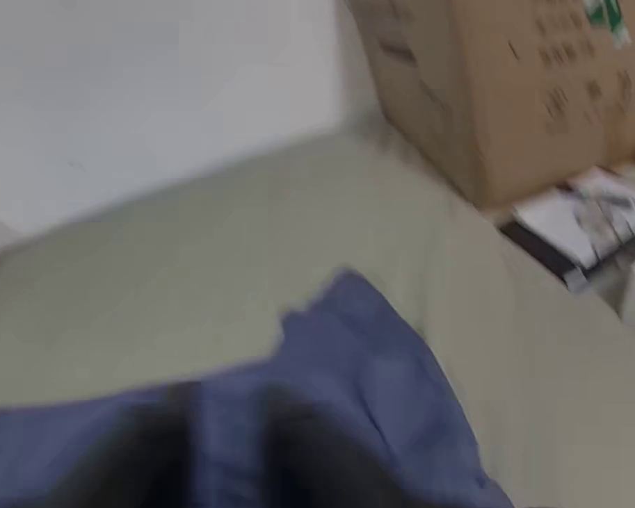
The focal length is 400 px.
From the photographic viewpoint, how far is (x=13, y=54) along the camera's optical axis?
814mm

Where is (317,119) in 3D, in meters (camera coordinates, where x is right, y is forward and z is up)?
(0.010, 1.093, 0.383)

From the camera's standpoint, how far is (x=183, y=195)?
1033mm

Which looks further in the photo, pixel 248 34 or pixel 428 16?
pixel 248 34

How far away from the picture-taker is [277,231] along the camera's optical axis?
73.5 centimetres

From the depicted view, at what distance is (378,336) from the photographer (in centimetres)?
44.7

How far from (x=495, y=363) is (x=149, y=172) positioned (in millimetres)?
1053

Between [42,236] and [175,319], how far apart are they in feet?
3.066

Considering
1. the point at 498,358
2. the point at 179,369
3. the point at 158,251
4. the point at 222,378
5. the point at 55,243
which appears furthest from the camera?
the point at 55,243

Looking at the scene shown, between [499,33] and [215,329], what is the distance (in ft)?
1.875

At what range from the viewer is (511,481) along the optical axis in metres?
0.288

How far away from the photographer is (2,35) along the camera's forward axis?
0.773 metres

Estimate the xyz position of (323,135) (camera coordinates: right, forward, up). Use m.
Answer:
(0.026, 1.115, 0.341)

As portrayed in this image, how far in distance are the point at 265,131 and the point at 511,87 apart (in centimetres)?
74.4

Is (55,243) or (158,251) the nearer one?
(158,251)

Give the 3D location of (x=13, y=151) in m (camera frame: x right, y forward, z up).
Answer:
(-0.960, 0.971, 0.326)

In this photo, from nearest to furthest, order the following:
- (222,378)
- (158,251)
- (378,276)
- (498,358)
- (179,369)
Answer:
(498,358) → (222,378) → (179,369) → (378,276) → (158,251)

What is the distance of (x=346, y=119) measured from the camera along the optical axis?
110.7 cm

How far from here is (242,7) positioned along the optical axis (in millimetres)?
893

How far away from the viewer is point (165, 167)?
1.097 meters

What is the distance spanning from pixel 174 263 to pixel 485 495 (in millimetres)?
652

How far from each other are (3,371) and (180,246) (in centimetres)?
45.0

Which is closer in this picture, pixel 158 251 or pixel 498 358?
pixel 498 358
